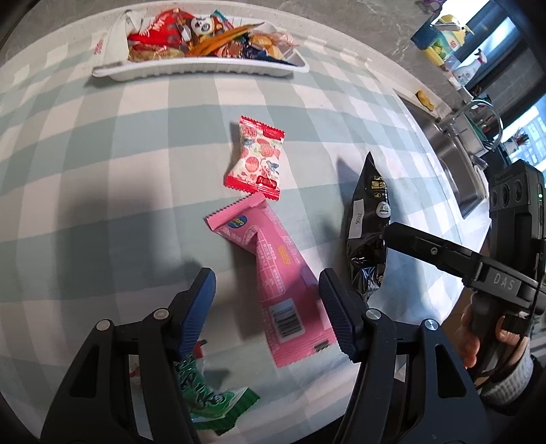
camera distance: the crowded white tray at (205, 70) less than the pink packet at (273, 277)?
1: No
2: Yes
1

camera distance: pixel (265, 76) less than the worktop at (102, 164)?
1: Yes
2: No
2

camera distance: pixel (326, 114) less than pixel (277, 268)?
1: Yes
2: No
2

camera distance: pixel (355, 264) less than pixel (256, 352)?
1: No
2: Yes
1

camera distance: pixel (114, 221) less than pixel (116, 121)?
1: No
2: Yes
2

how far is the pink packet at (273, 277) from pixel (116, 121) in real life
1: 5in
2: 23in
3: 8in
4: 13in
3

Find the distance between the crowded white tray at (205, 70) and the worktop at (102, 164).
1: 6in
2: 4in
1

